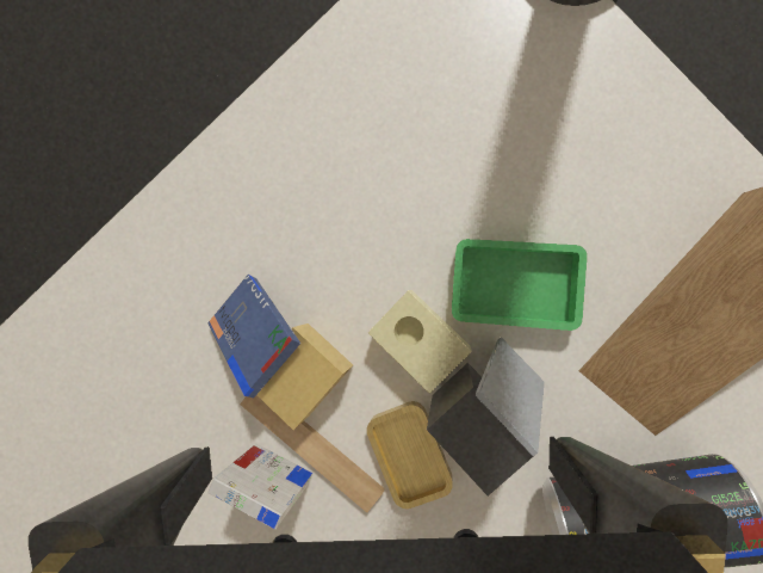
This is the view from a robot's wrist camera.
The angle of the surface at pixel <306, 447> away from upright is 90 degrees.
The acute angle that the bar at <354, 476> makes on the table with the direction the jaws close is 39 degrees.
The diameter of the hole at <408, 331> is 2.2cm.
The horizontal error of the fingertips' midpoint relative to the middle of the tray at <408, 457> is 8.0cm.
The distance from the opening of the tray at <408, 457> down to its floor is 0.8cm.
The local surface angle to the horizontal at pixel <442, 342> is 0 degrees.
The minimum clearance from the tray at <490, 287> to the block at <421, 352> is 0.8cm.
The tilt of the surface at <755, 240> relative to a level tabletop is 19 degrees.
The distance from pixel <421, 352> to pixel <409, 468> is 10.1cm.
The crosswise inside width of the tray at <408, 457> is 3.9cm.
